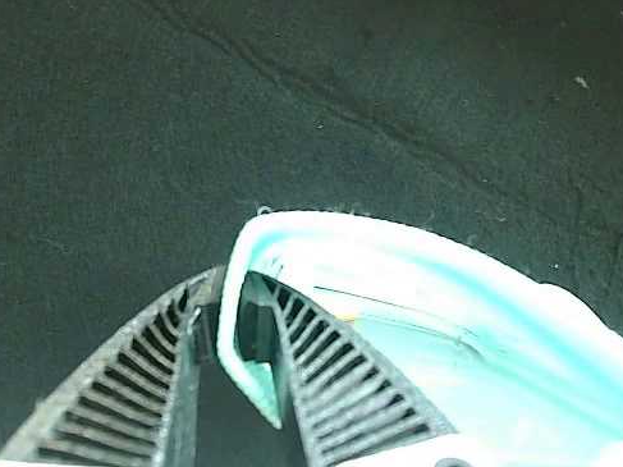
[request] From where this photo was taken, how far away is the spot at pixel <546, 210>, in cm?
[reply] 22.9 cm
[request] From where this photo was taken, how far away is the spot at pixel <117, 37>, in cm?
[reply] 23.8 cm
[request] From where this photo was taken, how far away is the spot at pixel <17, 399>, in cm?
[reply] 19.5 cm
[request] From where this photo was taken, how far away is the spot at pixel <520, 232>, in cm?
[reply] 22.6 cm
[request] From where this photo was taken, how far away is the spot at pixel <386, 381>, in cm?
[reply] 10.0 cm
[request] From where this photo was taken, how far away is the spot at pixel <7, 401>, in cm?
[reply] 19.5 cm
